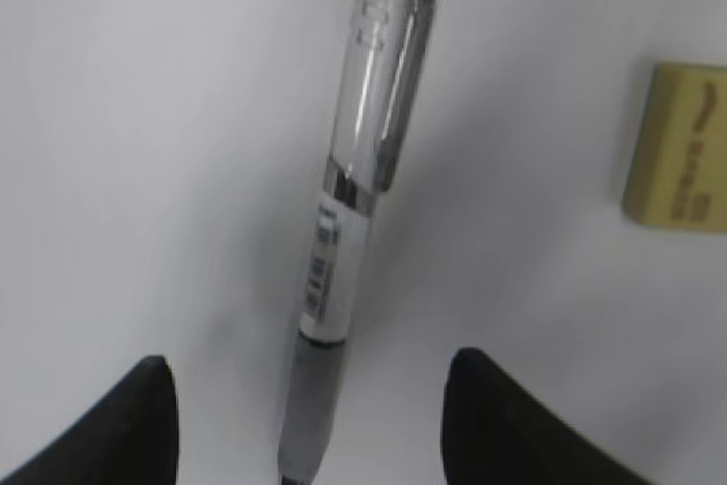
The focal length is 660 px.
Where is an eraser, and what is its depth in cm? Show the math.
Location: (687, 144)
Opposite edges: (683, 231), (697, 63)
Size in pixels = √((697 − 683)² + (231 − 63)²) = 169 px
Real size ≈ 3.2 cm
Distance from the camera = focal length × real size / size in pixels = 660 × 3.2 / 169 = 12.5 cm
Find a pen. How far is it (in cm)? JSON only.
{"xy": [343, 249], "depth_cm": 14.1}
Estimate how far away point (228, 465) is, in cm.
17.3
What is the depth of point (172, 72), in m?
0.134
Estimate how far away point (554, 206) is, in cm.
14.4
